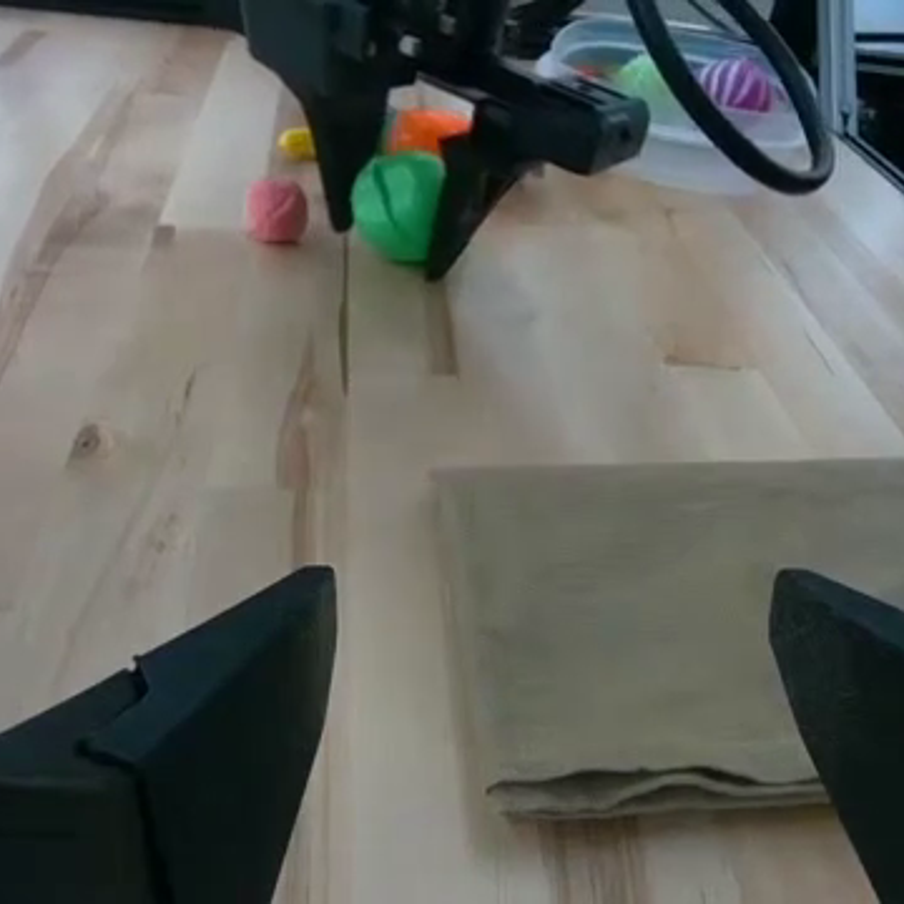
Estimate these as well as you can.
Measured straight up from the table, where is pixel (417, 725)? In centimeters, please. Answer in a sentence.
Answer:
Pixel (417, 725) is 0.0 cm above the table.
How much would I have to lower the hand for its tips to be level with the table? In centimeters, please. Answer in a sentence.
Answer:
The fingertips are 10.1 cm off the table.
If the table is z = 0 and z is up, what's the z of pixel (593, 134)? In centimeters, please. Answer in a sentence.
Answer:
Measured up from the table, pixel (593, 134) is at 8.2 cm.
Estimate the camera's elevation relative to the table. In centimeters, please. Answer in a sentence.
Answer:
The lens's height over the table is 18.6 cm.
